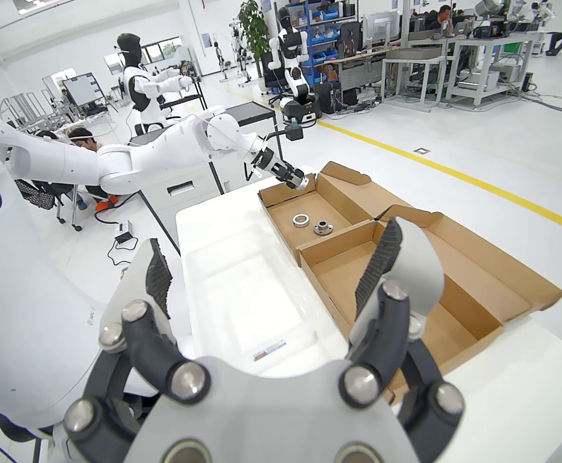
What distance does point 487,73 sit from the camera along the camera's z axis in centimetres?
289.7

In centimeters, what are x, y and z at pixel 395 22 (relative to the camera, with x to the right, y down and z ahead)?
(198.2, -362.2, 363.2)

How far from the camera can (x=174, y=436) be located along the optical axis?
0.048 m

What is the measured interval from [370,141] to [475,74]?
6.987 ft

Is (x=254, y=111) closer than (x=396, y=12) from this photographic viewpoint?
Yes

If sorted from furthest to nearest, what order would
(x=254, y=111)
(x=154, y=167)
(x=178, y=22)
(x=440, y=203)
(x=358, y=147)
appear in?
(x=178, y=22), (x=358, y=147), (x=440, y=203), (x=254, y=111), (x=154, y=167)

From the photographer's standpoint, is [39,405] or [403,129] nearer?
[39,405]

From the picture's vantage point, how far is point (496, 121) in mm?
2606

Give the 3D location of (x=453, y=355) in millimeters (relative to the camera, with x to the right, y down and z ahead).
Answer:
(297, 215, 381)

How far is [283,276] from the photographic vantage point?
22.55 inches

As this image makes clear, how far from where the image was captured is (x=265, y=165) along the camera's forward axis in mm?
580

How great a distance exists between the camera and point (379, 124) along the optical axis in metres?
3.172

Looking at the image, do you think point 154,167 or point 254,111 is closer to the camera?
point 154,167

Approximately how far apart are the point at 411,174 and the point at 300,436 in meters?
2.507

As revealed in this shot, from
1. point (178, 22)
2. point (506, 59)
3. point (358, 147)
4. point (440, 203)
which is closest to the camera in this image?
point (440, 203)

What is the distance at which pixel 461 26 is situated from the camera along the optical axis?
3.205 m

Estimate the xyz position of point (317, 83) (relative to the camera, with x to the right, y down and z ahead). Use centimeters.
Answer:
(58.9, -248.4, 371.4)

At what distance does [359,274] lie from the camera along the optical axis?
0.539 metres

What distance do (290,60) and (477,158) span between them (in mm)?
2929

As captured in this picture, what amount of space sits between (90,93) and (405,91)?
19.271 ft

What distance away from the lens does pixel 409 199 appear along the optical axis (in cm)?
190.2

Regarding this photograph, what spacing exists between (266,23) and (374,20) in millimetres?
2166

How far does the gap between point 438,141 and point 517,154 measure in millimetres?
745
